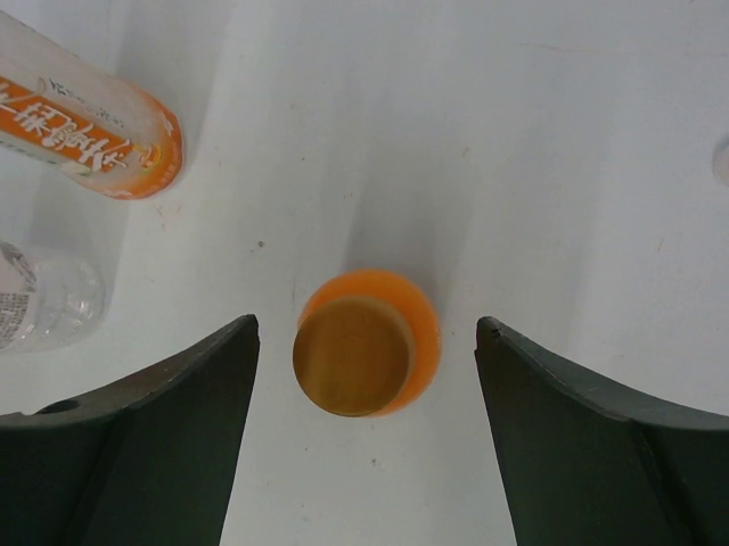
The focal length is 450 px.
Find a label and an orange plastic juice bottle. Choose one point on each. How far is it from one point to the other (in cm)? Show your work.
Label: pixel (18, 296), depth ≈ 21.6 cm
Orange plastic juice bottle: pixel (70, 116), depth ≈ 18.4 cm
Gap across the image ≈ 9.0 cm
Depth gap = 21.6 - 18.4 = 3.2 cm
Total distance = √(gap across the image² + depth gap²) = √(9.0² + 3.2²) = 9.6 cm
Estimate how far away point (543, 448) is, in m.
0.09
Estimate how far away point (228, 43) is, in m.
0.28
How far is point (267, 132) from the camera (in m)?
0.27
